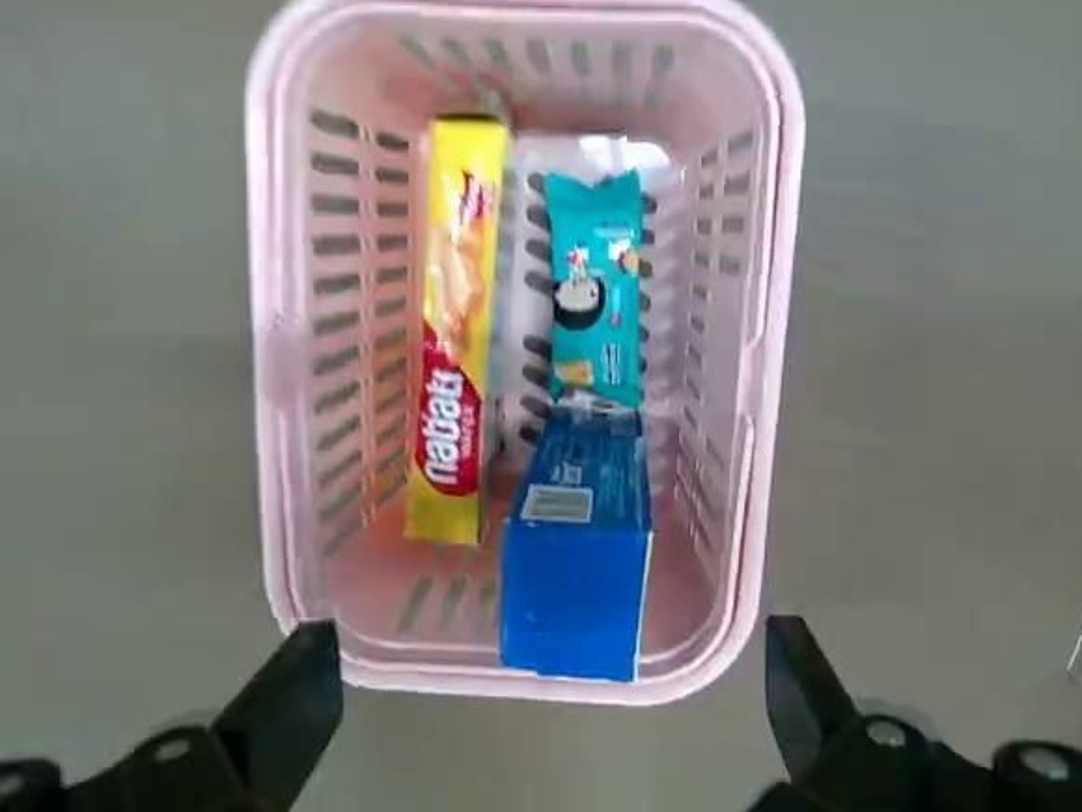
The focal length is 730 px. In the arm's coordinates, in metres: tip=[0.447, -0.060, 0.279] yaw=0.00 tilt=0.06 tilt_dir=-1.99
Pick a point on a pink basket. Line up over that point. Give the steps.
Pink basket: pixel (370, 55)
Where the gripper would land: (596, 393)
Offset right in the image ≈ -0.085 m
Offset up in the image ≈ 0.156 m
Image right, in the arm's axes = (cos(yaw), sin(yaw)) = (cos(0.00), sin(0.00)) = (1.000, 0.000)
Image up, in the arm's axes = (-sin(yaw), cos(yaw)) = (0.000, 1.000)
Move = offset right * image right + offset up * image up = -0.085 * (1.000, 0.000) + 0.156 * (0.000, 1.000) = (-0.085, 0.156) m
Goal = tip + move = (0.447, -0.060) + (-0.085, 0.156) = (0.362, 0.096) m
Distance to move = sqrt((-0.085)^2 + 0.156^2) = 0.178 m
Lined up before moving (within 0.02 m)? 0.178 >= 0.02, so no
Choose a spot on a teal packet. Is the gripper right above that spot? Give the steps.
Teal packet: pixel (594, 219)
Where the gripper would land: (596, 393)
Offset right in the image ≈ 0.000 m
Offset up in the image ≈ 0.093 m
Image right, in the arm's axes = (cos(yaw), sin(yaw)) = (cos(0.00), sin(0.00)) = (1.000, 0.000)
Image up, in the arm's axes = (-sin(yaw), cos(yaw)) = (0.000, 1.000)
Move = offset right * image right + offset up * image up = 0.000 * (1.000, 0.000) + 0.093 * (0.000, 1.000) = (0.000, 0.093) m
Goal = tip + move = (0.447, -0.060) + (0.000, 0.093) = (0.447, 0.033) m
Distance to move = sqrt(0.000^2 + 0.093^2) = 0.093 m
Lined up (within 0.02 m)? 0.093 >= 0.02, so no
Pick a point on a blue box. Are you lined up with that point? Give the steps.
Blue box: pixel (579, 531)
Where the gripper would land: (596, 393)
Offset right in the image ≈ -0.002 m
Offset up in the image ≈ -0.021 m
Image right, in the arm's axes = (cos(yaw), sin(yaw)) = (cos(0.00), sin(0.00)) = (1.000, 0.000)
Image up, in the arm's axes = (-sin(yaw), cos(yaw)) = (0.000, 1.000)
Move = offset right * image right + offset up * image up = -0.002 * (1.000, 0.000) + (-0.021) * (0.000, 1.000) = (-0.002, -0.021) m
Goal = tip + move = (0.447, -0.060) + (-0.002, -0.021) = (0.445, -0.081) m
Distance to move = sqrt((-0.002)^2 + (-0.021)^2) = 0.021 m
Lined up (within 0.02 m)? 0.021 >= 0.02, so no
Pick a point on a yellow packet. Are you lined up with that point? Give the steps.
Yellow packet: pixel (467, 144)
Where the gripper would land: (596, 393)
Offset right in the image ≈ -0.052 m
Offset up in the image ≈ 0.123 m
Image right, in the arm's axes = (cos(yaw), sin(yaw)) = (cos(0.00), sin(0.00)) = (1.000, 0.000)
Image up, in the arm's axes = (-sin(yaw), cos(yaw)) = (0.000, 1.000)
Move = offset right * image right + offset up * image up = -0.052 * (1.000, 0.000) + 0.123 * (0.000, 1.000) = (-0.052, 0.123) m
Goal = tip + move = (0.447, -0.060) + (-0.052, 0.123) = (0.395, 0.063) m
Distance to move = sqrt((-0.052)^2 + 0.123^2) = 0.134 m
Lined up (within 0.02 m)? 0.134 >= 0.02, so no
